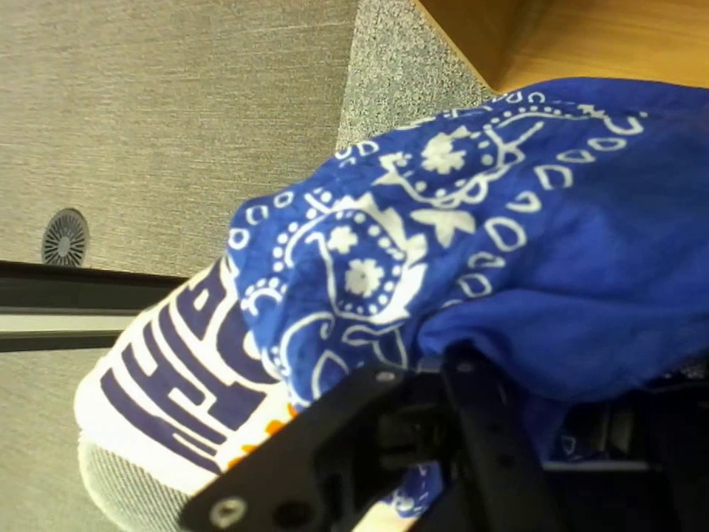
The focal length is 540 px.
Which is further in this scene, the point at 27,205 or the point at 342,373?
the point at 27,205

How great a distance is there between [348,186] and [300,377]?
5.6 centimetres

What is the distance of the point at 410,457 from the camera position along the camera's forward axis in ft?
0.392

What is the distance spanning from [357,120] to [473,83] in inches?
10.86

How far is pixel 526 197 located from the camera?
12.8 cm

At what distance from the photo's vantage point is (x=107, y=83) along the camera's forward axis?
1703mm

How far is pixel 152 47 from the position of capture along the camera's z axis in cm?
160.7

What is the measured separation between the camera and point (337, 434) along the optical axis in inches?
4.02

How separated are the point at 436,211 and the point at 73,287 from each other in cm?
72.3

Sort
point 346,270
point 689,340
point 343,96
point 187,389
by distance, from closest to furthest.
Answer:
point 689,340, point 346,270, point 187,389, point 343,96

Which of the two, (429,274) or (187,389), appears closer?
(429,274)

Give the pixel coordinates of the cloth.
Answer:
(630, 213)

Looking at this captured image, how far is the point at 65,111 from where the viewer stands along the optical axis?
5.939ft

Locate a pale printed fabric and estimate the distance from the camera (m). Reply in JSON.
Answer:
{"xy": [188, 383], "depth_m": 0.195}

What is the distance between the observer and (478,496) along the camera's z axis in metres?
0.079

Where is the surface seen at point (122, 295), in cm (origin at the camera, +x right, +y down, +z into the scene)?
(-32.8, 4.3, 80.8)

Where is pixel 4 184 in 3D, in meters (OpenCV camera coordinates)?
(-1.190, -0.279, 1.975)

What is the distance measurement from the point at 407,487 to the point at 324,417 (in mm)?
36

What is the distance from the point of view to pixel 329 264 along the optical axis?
0.143 m
